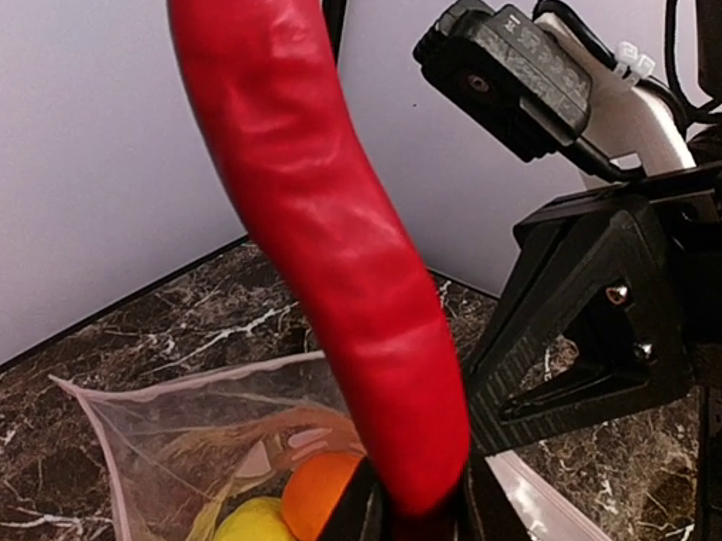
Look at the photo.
Distance from the fingertips to the long red chili: 86 mm.
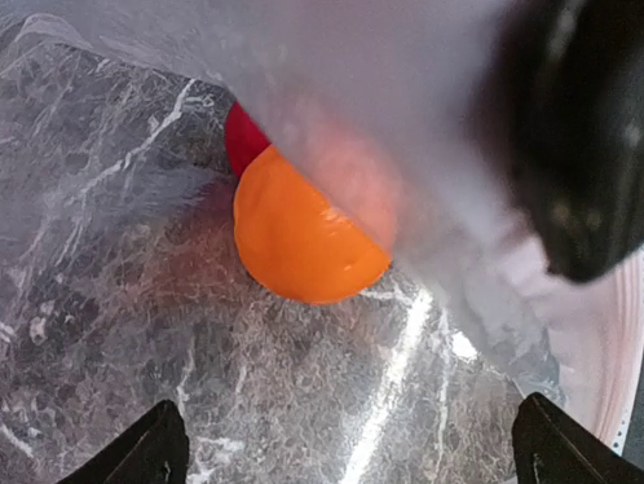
Distance from the fingertips to the orange ball seen at [303, 250]: 86 mm.
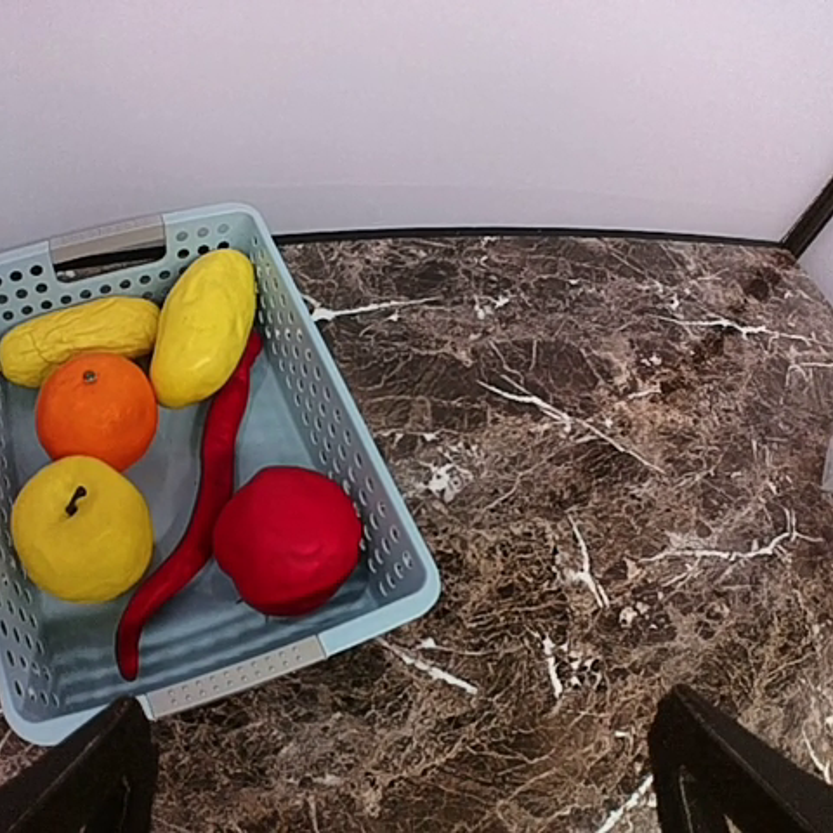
Distance from the fingertips to the food seen at [80, 516]: 229 mm.
